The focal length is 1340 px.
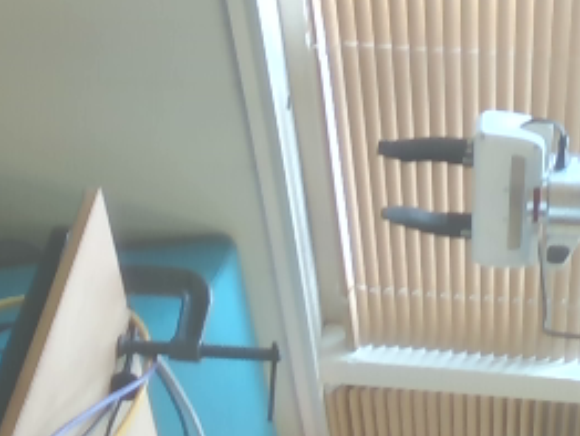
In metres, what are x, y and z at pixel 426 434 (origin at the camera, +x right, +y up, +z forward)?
(0.291, -0.461, 2.916)

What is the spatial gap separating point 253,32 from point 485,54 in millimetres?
356

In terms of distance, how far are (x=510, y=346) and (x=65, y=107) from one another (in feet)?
3.450

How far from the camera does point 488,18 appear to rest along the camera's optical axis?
194.0 cm

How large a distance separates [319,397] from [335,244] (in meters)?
0.451

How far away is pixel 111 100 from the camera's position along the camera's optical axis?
2.090m

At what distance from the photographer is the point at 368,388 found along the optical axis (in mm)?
2787

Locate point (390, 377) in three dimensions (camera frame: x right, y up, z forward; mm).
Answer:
(201, -316, 2707)

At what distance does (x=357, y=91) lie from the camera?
83.16 inches

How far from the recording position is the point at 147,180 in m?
2.235

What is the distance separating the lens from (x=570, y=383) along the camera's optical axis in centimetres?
263.6

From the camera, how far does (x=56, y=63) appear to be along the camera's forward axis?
2033 mm

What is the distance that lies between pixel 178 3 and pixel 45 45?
227mm

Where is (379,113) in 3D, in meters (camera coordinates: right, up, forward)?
(0.144, 0.167, 2.143)

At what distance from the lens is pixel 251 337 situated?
258.3cm

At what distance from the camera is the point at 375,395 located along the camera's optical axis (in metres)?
2.816
